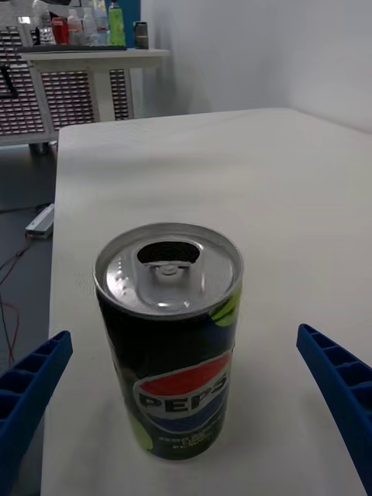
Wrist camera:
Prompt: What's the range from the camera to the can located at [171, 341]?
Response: 9.1 centimetres.

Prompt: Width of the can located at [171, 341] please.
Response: 4.7 centimetres.

